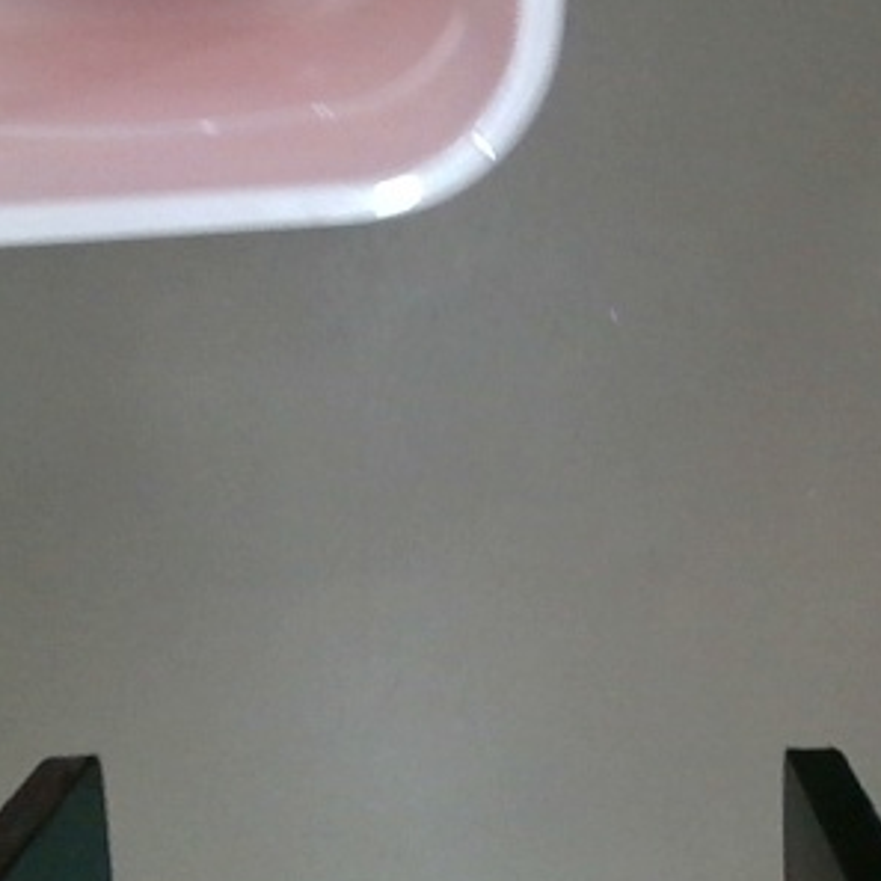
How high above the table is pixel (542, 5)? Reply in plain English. Relative to the table, the height of pixel (542, 5) is 14.0 centimeters.
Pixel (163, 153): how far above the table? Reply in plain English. Pixel (163, 153) is 12.2 centimeters above the table.
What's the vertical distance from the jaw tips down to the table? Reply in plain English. The fingertips are 34.1 centimeters off the table.
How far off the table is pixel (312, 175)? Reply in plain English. Relative to the table, the height of pixel (312, 175) is 13.7 centimeters.
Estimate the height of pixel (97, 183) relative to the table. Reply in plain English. Measured up from the table, pixel (97, 183) is at 13.6 centimeters.
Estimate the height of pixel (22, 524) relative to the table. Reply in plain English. Relative to the table, the height of pixel (22, 524) is 0.0 centimeters.
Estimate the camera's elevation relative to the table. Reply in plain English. The lens's height over the table is 44.3 centimeters.
